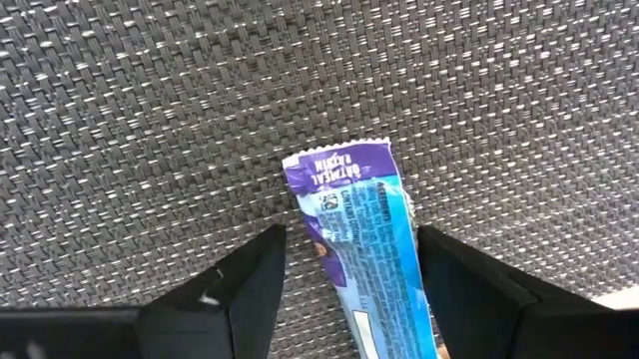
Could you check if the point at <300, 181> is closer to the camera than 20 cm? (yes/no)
yes
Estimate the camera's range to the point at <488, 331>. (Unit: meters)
Estimated at 0.067 m.
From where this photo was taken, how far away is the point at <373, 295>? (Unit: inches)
The camera is 3.8 in from the point at <373, 295>.
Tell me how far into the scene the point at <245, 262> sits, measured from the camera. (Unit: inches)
3.0 in from the camera.
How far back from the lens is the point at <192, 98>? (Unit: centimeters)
It's about 9.2 cm away.
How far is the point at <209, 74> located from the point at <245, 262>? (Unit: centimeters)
I get 5.3 cm.
